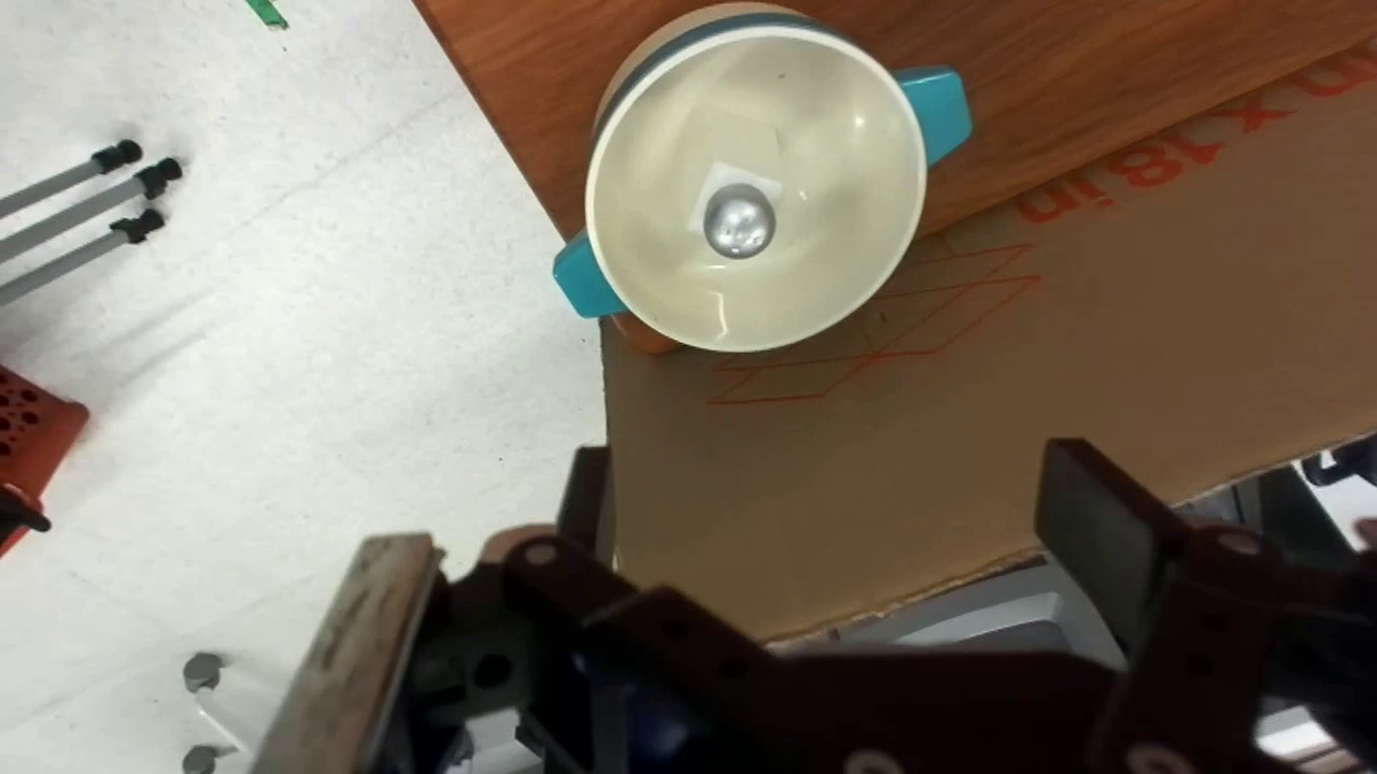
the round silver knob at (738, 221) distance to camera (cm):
26.8
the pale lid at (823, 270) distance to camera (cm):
30.9
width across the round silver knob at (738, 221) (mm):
25
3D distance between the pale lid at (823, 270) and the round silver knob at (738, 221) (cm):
5.6
